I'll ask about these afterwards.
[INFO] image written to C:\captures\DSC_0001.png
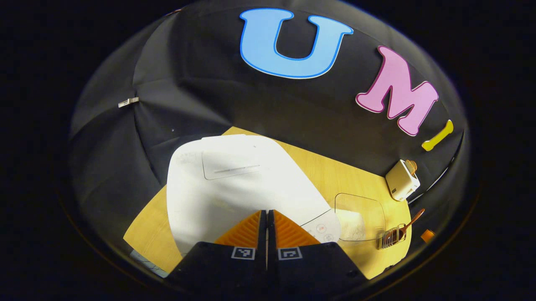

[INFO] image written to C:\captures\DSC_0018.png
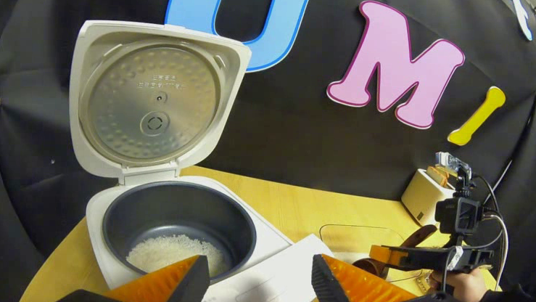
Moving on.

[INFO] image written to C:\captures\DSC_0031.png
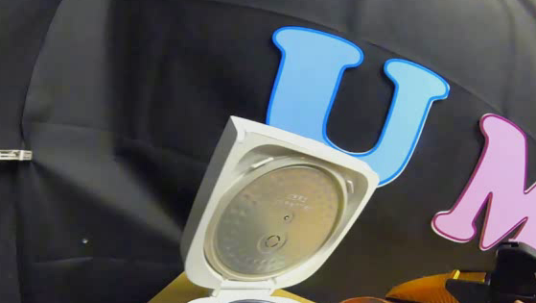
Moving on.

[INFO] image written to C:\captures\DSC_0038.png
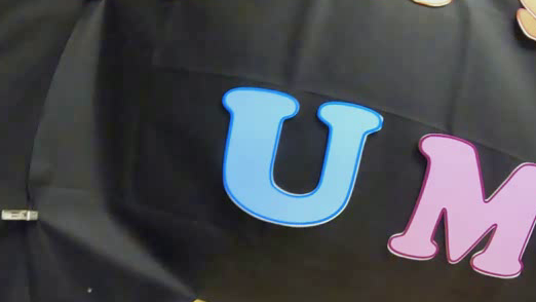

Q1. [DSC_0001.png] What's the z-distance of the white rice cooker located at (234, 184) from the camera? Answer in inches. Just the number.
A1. 7.6

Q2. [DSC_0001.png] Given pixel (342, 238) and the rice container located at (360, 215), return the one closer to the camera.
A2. pixel (342, 238)

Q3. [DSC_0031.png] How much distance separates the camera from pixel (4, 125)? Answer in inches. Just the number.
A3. 18.0

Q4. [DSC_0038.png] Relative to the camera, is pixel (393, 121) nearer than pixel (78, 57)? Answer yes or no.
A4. Yes.

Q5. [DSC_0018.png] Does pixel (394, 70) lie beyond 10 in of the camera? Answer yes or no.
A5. Yes.

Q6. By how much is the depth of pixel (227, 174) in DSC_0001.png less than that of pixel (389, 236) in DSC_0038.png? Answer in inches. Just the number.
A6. 17.8

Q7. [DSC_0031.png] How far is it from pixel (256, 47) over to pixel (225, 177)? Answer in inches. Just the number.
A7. 15.0

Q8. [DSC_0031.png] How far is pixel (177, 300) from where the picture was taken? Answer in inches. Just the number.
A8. 20.8

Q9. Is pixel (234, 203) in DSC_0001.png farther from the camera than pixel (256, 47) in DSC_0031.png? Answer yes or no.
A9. No.

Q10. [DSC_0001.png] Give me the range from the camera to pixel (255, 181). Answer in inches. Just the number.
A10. 8.1

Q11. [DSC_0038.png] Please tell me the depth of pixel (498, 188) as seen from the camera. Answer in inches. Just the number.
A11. 22.9

